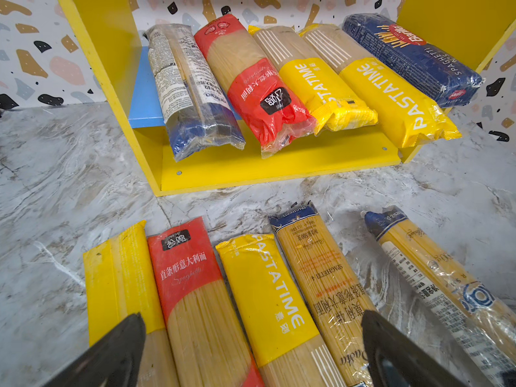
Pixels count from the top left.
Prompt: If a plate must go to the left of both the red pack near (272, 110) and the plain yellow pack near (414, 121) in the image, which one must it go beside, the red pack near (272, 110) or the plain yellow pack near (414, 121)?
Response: The red pack

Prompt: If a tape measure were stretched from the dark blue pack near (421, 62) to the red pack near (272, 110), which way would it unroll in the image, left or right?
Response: Left

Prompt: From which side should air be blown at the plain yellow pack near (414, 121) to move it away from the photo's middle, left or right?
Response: Left

